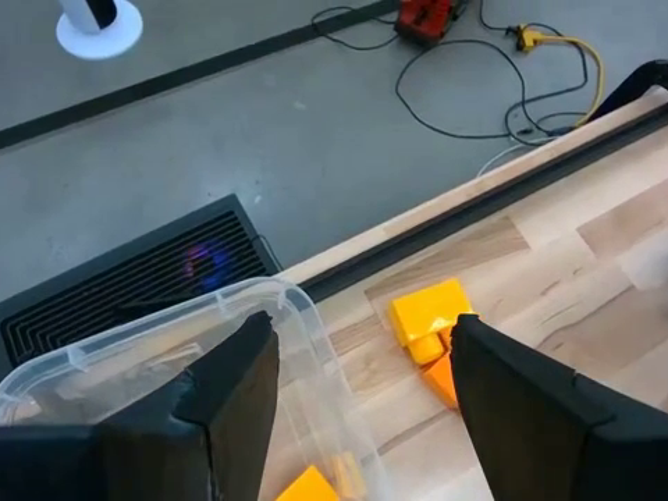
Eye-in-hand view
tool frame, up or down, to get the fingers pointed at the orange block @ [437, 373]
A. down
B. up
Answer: A. down
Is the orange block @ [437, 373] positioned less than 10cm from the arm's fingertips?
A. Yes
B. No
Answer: B. No
